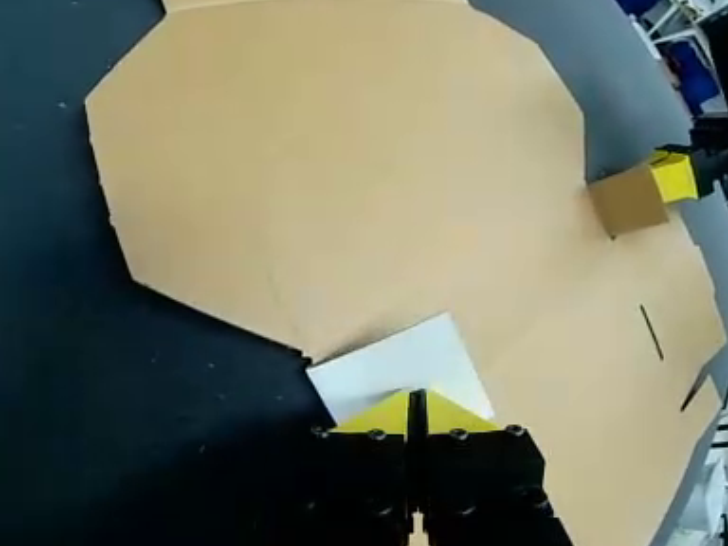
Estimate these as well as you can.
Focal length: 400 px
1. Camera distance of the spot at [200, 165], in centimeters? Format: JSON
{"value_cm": 11.3}
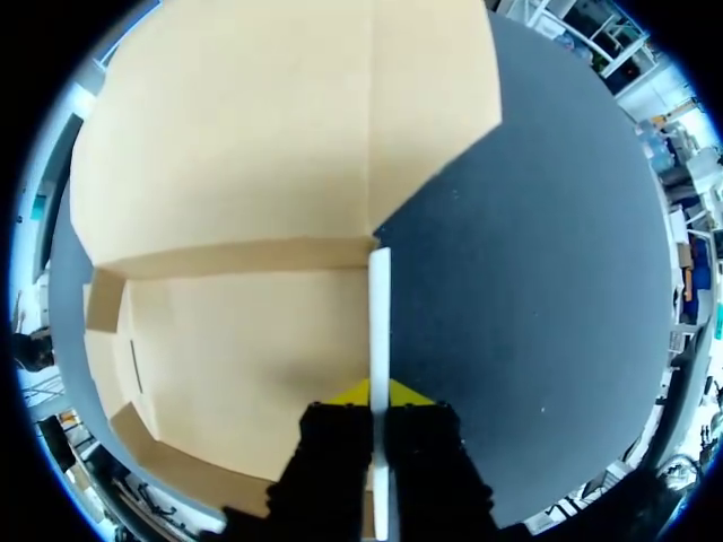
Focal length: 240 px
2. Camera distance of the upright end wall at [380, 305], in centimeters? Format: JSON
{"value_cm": 7.4}
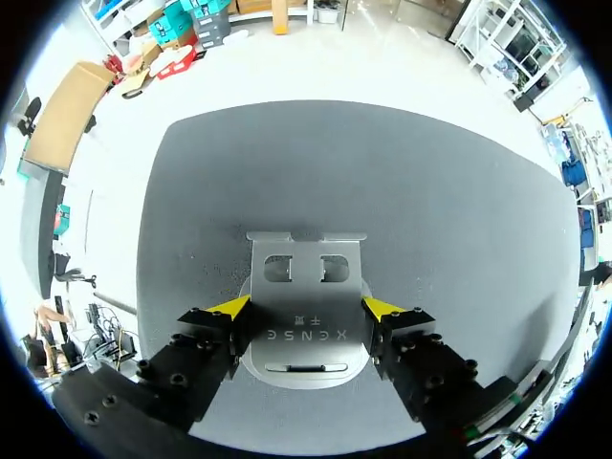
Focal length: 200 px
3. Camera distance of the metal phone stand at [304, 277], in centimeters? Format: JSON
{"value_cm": 10.2}
